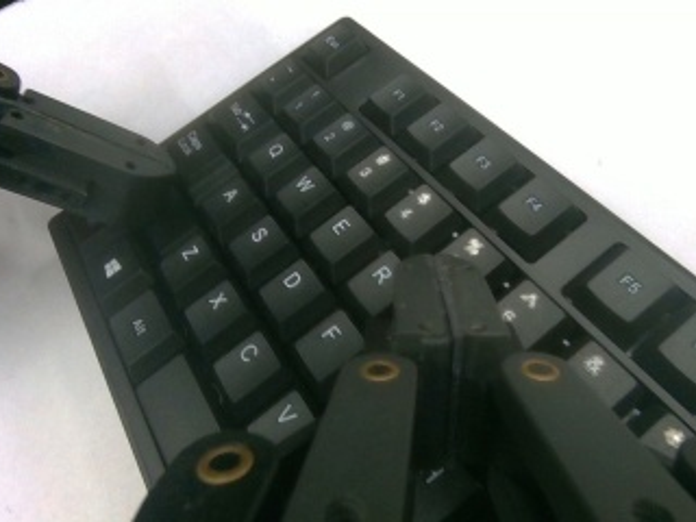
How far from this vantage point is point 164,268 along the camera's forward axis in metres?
0.138

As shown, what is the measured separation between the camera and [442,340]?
0.233 feet

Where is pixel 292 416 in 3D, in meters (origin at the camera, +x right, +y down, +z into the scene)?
(-0.012, 0.034, 0.105)

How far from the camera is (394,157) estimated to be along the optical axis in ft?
0.436

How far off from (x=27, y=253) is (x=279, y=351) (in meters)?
0.120

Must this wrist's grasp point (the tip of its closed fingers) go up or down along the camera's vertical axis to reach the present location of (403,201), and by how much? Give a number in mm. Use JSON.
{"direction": "up", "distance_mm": 22}

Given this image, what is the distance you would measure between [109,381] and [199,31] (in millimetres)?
169

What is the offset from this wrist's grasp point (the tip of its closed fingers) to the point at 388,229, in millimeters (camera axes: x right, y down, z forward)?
(-8, -15, 13)

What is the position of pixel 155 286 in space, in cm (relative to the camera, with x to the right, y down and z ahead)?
(-5.4, 0.7, 13.9)

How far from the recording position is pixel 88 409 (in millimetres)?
145

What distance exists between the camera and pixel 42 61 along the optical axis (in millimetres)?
245

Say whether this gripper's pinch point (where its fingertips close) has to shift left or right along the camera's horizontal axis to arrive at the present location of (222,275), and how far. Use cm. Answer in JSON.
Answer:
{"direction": "left", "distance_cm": 5.3}

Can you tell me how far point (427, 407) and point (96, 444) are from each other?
4.31 inches

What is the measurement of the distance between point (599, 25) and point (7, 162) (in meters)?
0.195

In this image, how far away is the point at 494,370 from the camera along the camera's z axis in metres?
0.068

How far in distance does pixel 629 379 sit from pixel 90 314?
141 mm

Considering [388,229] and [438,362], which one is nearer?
[438,362]

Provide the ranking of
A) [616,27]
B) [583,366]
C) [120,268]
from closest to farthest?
[583,366]
[120,268]
[616,27]

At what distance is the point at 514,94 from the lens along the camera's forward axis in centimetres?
16.1

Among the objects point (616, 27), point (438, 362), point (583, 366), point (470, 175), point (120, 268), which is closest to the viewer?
point (438, 362)

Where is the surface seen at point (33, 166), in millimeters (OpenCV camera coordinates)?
(-83, -25, 133)

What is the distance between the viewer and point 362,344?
10.7cm

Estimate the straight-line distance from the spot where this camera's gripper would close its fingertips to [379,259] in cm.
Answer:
1.5

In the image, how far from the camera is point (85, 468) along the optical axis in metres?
0.137

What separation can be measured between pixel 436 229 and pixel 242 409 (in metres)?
0.064

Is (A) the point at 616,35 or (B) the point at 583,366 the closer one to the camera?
(B) the point at 583,366

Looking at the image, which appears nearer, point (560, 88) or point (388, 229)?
point (388, 229)
